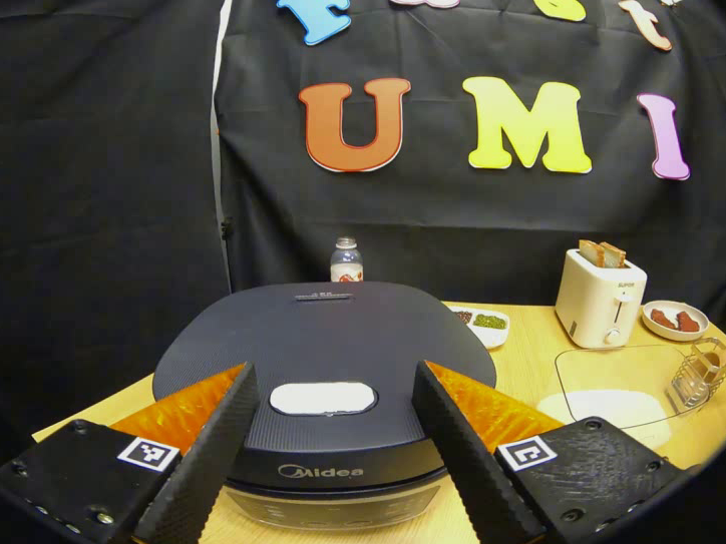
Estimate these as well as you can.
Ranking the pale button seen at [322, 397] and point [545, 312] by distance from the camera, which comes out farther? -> point [545, 312]
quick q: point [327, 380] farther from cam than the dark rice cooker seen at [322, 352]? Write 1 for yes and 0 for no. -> 0
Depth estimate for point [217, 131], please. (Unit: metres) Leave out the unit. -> 0.832
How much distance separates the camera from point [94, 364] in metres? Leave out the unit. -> 0.617
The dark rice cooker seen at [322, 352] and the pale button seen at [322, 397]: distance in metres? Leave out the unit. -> 0.049
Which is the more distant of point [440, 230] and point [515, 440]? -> point [440, 230]
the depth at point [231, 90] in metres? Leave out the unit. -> 0.778
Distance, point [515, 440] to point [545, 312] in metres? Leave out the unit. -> 0.665
